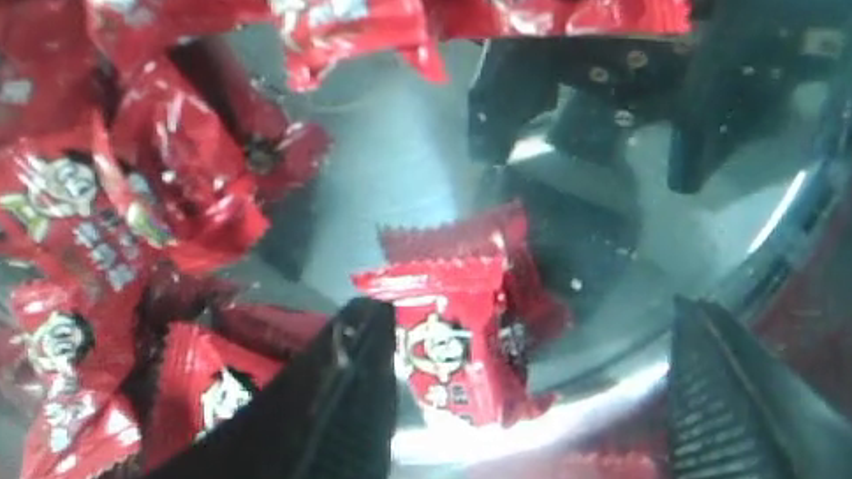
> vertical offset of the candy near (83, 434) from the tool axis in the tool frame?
Down: 3.9 centimeters
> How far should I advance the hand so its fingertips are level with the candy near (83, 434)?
3.3 centimeters
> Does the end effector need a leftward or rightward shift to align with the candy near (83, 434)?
Left
